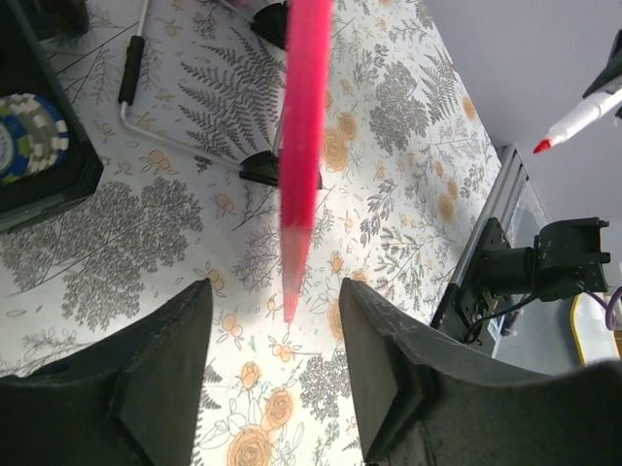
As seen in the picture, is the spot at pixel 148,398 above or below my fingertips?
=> below
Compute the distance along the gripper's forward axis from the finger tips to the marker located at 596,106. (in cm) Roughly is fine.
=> ~7 centimetres
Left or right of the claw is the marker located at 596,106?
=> right
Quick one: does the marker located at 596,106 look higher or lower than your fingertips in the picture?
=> higher
